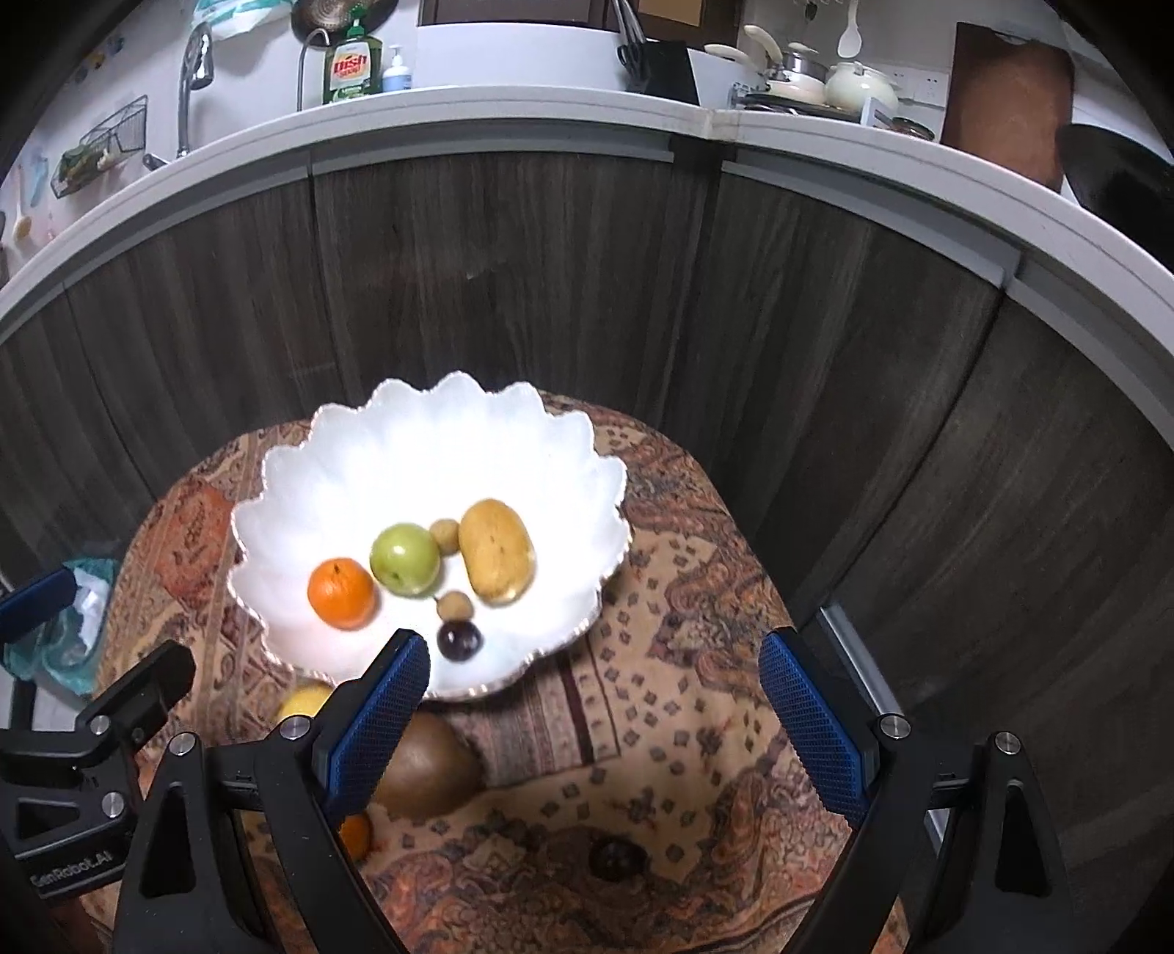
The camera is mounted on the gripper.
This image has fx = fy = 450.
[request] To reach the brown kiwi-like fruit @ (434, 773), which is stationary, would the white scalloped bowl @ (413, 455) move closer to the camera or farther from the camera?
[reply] closer
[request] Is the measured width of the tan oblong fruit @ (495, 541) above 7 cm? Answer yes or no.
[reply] no
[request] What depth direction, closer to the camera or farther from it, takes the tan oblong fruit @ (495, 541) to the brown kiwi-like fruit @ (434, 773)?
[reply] closer
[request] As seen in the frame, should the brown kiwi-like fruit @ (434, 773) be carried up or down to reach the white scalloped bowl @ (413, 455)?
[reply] up
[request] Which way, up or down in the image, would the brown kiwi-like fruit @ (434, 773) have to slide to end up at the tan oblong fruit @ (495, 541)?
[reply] up
